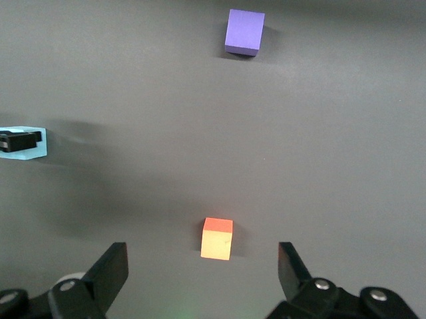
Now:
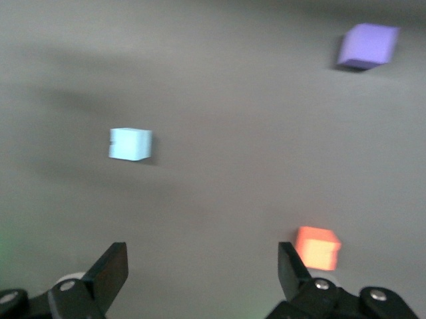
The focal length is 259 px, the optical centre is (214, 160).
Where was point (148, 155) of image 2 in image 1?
[42, 154]
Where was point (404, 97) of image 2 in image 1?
[291, 83]
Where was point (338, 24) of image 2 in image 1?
[221, 10]
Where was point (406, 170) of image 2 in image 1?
[300, 156]
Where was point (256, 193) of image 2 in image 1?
[157, 187]
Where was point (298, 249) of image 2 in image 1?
[202, 241]
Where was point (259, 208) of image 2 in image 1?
[162, 202]
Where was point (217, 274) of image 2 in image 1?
[128, 270]
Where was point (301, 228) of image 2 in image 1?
[207, 219]
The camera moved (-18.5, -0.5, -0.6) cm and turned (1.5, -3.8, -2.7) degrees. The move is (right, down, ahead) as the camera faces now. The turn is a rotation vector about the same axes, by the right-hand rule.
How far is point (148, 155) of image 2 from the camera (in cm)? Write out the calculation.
Match in image 1: (42, 154)
Lens distortion: small
Without the rotation = (42, 154) rotated by (-1.5, 3.8, 2.7) degrees = (66, 154)
Disparity in x = 66 - 148 = -82 px
Pixels from centre = 66 - 214 = -148 px
Depth = (focal length × move right - pixels from centre × move ahead) / disparity = (259 × (-18.5) - (-148) × (-0.6)) / (-82) = (-4791.5 - 88.8) / (-82) = -4880.3 / (-82) = 59.5 cm
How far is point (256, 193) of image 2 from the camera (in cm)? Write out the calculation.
Match in image 1: (157, 187)
Lens distortion: small
Without the rotation = (157, 187) rotated by (-1.5, 3.8, 2.7) degrees = (173, 191)
Disparity in x = 173 - 256 = -83 px
Pixels from centre = 173 - 214 = -41 px
Depth = (focal length × move right - pixels from centre × move ahead) / disparity = (259 × (-18.5) - (-41) × (-0.6)) / (-83) = (-4791.5 - 24.6) / (-83) = -4816.1 / (-83) = 58.0 cm
